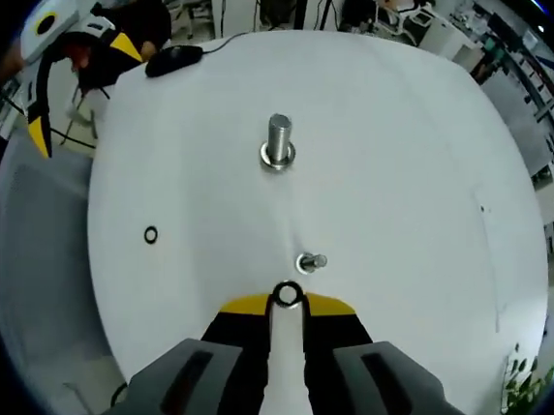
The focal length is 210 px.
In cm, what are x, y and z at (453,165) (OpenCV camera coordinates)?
(28.7, -6.7, 23.7)

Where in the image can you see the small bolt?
(309, 262)

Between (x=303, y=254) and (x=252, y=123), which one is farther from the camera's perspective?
(x=252, y=123)

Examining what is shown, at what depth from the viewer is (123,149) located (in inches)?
8.52

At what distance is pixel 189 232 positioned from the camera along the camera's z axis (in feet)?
0.62

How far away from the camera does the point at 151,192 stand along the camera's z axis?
0.20 metres

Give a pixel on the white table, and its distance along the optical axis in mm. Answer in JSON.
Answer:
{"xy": [399, 163], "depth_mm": 227}

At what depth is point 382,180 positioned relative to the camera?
0.714 feet

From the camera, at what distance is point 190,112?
0.23m

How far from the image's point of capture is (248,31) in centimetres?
127.0

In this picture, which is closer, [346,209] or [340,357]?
[340,357]

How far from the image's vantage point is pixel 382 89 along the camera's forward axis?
27.3 cm

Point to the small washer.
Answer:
(288, 296)

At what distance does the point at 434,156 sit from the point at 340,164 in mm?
171

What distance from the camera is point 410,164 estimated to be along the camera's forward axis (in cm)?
22.8

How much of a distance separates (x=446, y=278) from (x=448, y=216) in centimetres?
8.5

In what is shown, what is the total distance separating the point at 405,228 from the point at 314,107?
0.19 m

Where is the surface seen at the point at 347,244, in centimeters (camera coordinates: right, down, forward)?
(6.9, 3.7, 19.3)

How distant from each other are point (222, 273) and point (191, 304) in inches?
1.79

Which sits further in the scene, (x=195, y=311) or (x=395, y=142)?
(x=395, y=142)

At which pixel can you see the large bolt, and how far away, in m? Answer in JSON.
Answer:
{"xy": [278, 144], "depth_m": 0.172}
